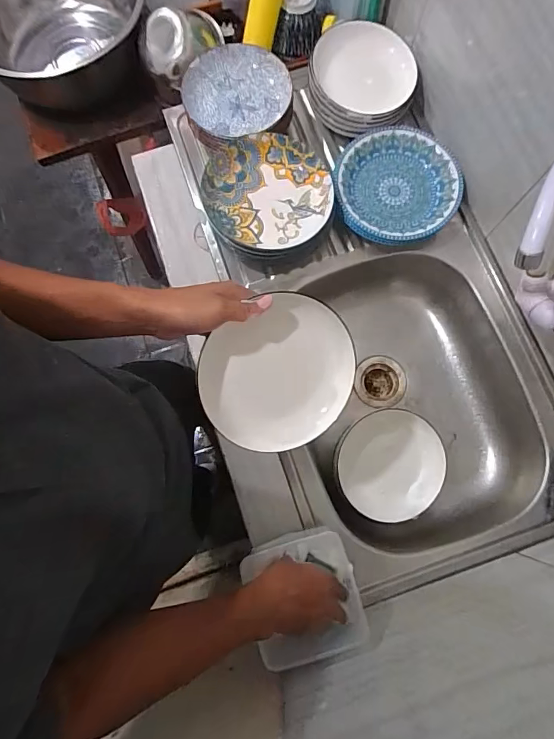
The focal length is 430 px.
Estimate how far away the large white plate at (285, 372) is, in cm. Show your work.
Endpoints: (276, 292), (276, 453)
True span ≈ 19.6 cm
Span in the image = 453 − 292 = 161 px
Depth = focal length × true span ÷ span in the image = 430 × 19.6 ÷ 161 = 52.3 cm
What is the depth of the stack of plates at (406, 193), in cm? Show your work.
Endpoints: (334, 185), (464, 185)
True span ≈ 24.3 cm
Span in the image = 464 − 334 = 130 px
Depth = focal length × true span ÷ span in the image = 430 × 24.3 ÷ 130 = 80.4 cm
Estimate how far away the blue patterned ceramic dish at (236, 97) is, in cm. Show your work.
Endpoints: (180, 92), (292, 92)
True span ≈ 20.8 cm
Span in the image = 292 − 180 = 112 px
Depth = focal length × true span ÷ span in the image = 430 × 20.8 ÷ 112 = 79.9 cm
